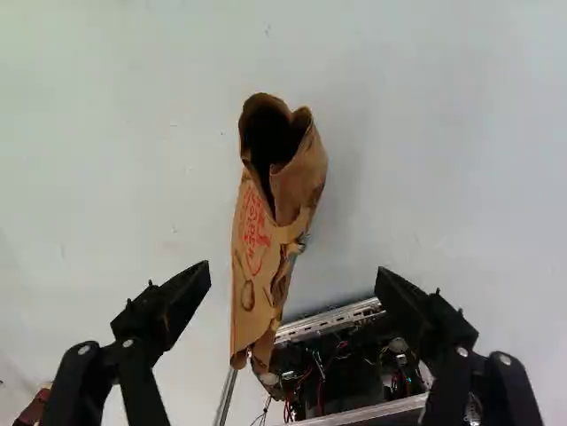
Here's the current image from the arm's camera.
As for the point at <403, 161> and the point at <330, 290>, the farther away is the point at <330, 290>.
